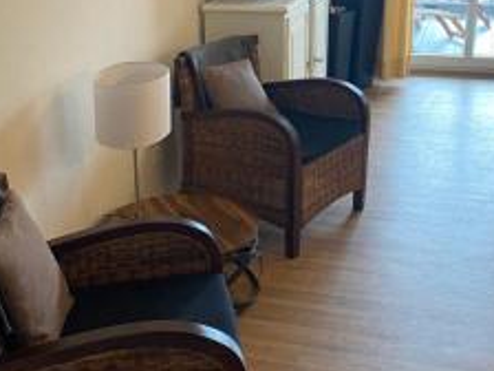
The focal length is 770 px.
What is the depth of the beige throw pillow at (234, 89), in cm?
340.2
